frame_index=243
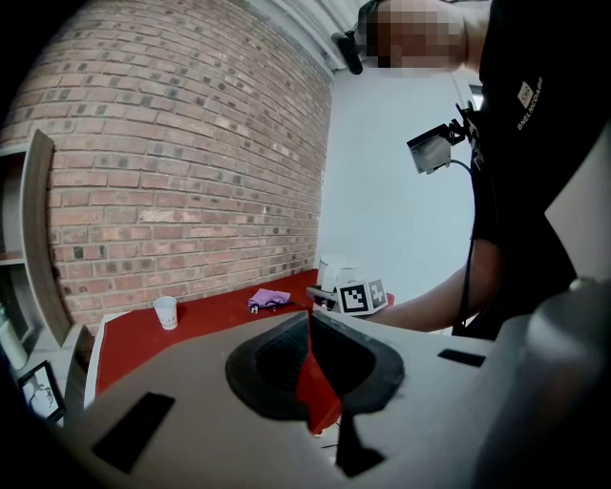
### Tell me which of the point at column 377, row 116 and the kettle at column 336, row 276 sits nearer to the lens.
The kettle at column 336, row 276.

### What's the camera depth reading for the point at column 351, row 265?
392 mm.

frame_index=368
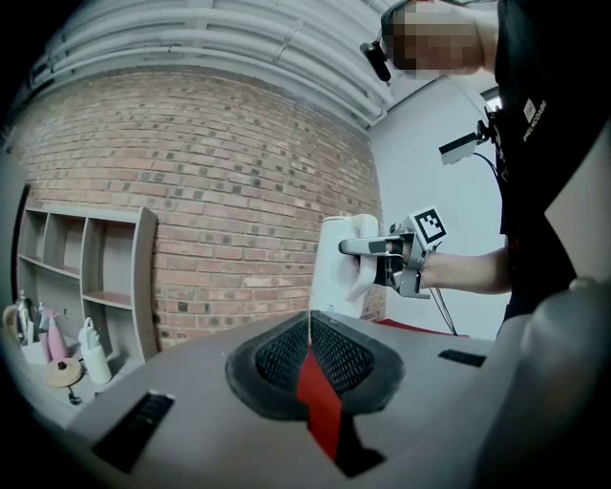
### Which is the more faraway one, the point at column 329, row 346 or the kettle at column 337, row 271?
The kettle at column 337, row 271.

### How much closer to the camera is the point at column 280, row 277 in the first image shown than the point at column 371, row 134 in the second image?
380 mm.

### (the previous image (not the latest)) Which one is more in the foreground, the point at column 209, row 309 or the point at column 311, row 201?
The point at column 209, row 309.

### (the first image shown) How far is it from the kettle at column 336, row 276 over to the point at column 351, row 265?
56 mm.

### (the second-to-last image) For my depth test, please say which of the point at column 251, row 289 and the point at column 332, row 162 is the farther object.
The point at column 332, row 162.

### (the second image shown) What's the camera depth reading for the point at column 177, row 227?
464 mm.

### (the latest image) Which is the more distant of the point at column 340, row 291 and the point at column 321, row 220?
The point at column 321, row 220.

